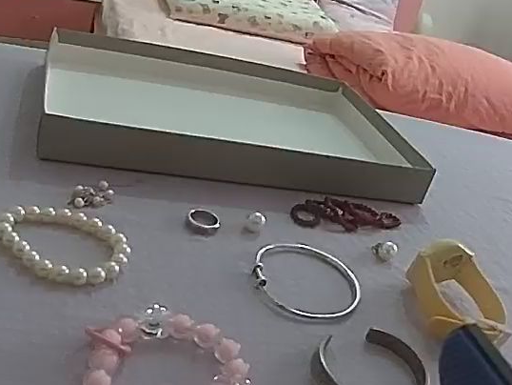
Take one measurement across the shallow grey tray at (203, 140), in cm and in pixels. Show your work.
Real span ≈ 34.2 cm
Edge pixels: (39, 93), (406, 137)
Apparent span = √((406 - 39)² + (137 - 93)²) = 370 px
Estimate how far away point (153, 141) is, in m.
0.41
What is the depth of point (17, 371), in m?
0.24
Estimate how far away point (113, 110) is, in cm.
50.4
